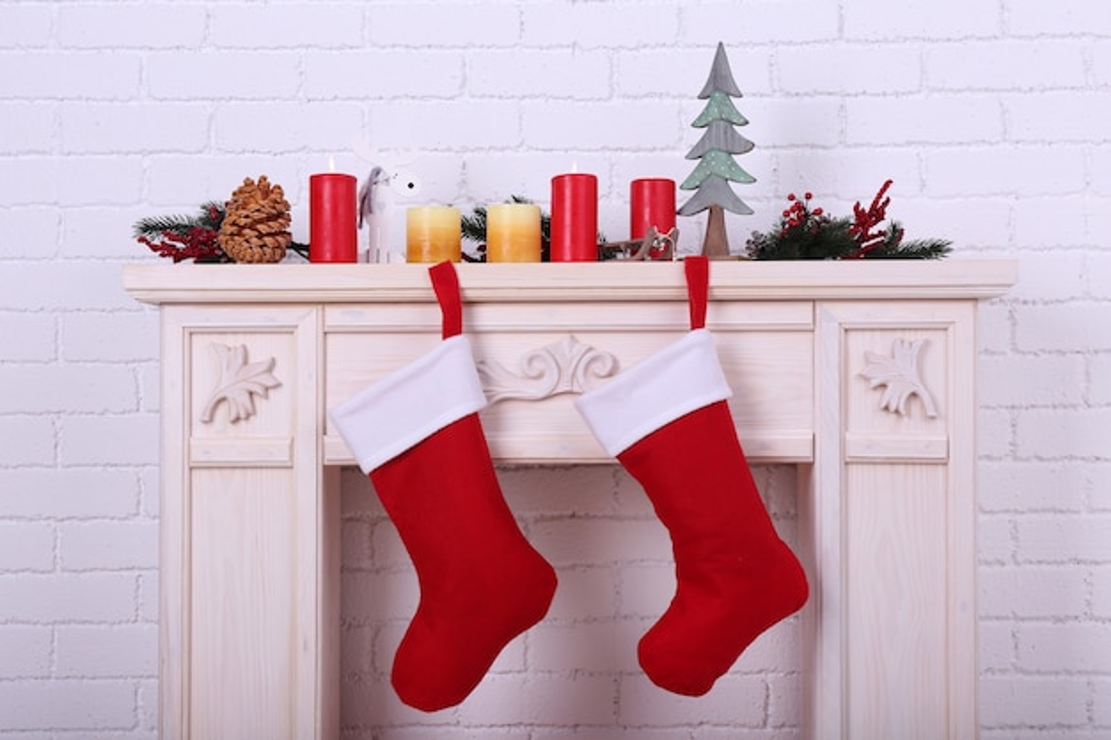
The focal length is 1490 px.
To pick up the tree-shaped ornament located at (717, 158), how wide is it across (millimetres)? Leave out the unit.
76

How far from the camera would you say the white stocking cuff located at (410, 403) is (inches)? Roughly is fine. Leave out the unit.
65

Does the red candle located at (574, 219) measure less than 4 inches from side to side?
yes

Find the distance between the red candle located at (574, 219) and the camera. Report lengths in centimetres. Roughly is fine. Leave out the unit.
171

